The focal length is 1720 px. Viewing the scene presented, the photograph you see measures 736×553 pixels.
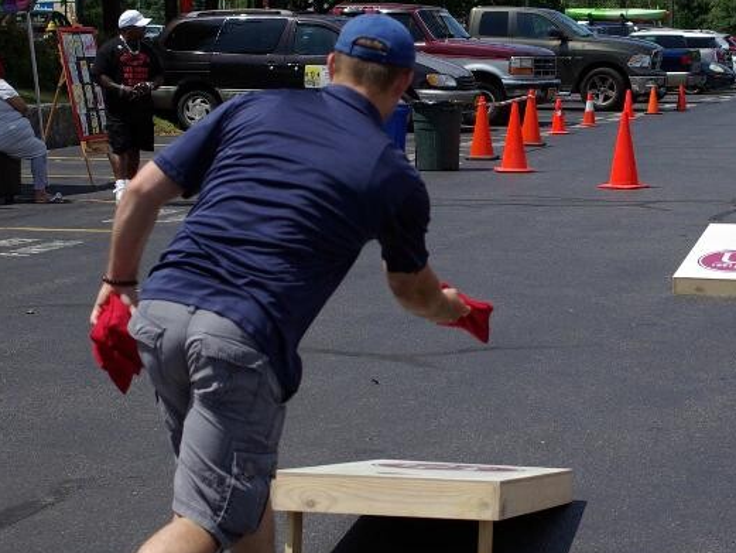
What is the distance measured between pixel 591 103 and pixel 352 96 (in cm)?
2498

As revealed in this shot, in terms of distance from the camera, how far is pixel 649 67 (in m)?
33.6

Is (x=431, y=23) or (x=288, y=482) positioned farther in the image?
(x=431, y=23)

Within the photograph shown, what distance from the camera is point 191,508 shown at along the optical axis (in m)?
4.15

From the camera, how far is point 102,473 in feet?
21.8

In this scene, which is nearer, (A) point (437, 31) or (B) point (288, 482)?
(B) point (288, 482)

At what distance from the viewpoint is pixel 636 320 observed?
9.98 metres

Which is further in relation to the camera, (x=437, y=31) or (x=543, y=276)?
(x=437, y=31)

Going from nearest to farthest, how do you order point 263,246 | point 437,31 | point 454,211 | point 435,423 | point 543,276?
point 263,246, point 435,423, point 543,276, point 454,211, point 437,31

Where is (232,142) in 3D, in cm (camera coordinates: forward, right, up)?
(430, -34, 34)

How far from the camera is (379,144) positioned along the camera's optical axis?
4.25m

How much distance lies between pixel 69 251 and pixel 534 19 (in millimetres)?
21970

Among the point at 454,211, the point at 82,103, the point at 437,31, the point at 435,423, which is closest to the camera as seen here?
the point at 435,423

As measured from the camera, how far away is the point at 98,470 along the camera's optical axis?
6.70 metres

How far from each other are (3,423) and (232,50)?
733 inches

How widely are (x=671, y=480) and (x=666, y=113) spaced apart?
2904 centimetres

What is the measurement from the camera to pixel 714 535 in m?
5.75

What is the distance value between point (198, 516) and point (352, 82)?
1141 millimetres

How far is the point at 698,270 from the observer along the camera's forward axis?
10839 millimetres

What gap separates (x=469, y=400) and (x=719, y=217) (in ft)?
26.5

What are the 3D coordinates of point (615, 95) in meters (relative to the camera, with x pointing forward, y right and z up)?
(34.07, 4.94, 3.62)

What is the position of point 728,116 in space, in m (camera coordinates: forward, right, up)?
(33.15, 7.03, 3.11)

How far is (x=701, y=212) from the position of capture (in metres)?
15.8
